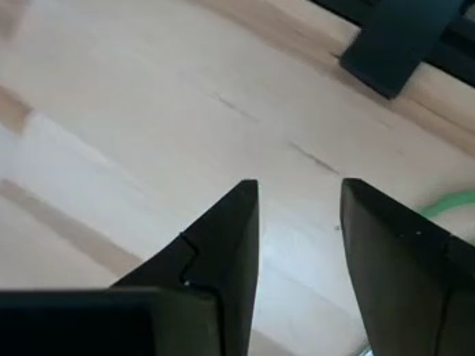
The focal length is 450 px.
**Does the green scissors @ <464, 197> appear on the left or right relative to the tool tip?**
Right.

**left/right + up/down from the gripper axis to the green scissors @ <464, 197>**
Right: 66 millimetres and down: 30 millimetres.

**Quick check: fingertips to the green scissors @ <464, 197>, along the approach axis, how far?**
Around 52 millimetres.

